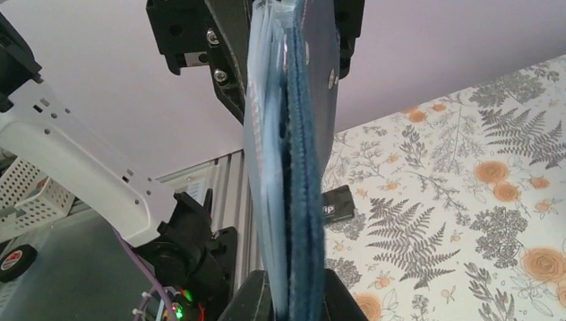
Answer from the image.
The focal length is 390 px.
**How far into the scene is point x=233, y=221, counting from the camera?
[A] 14.9 in
[B] 24.8 in**
B

**How far into the scene is point x=375, y=19, counting from the camera?
[A] 15.9 in
[B] 24.5 in**
B

**How far into the scene is point x=272, y=215, counting from the camera?
[A] 2.7 in
[B] 3.8 in**
A

